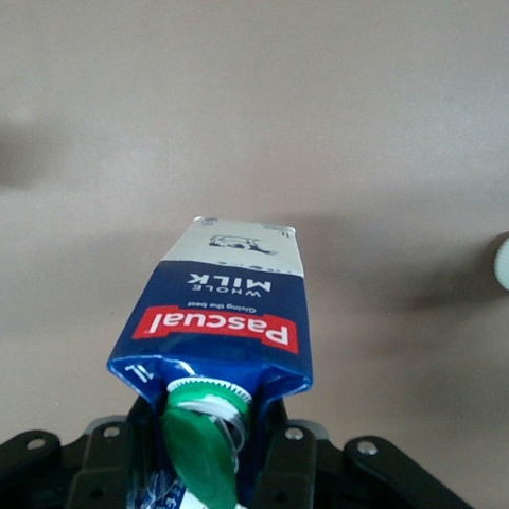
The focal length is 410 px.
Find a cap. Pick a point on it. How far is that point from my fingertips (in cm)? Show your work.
Where the fingertips would meet: at (212, 414), depth ≈ 16.4 cm
Cap: at (204, 445), depth ≈ 12.2 cm
Ahead = object depth − fingertip depth = 12.2 − 16.4 = -4.2 cm
Right of the fingertips ≈ 0.0 cm
Down from the fingertips ≈ -0.7 cm
Straight-line distance = √(ahead² + right² + down²) = √((-4.2)² + 0.0² + (-0.7)²) = 4.3 cm
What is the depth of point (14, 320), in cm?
54.3
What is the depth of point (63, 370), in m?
0.55
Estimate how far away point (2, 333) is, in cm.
54.7
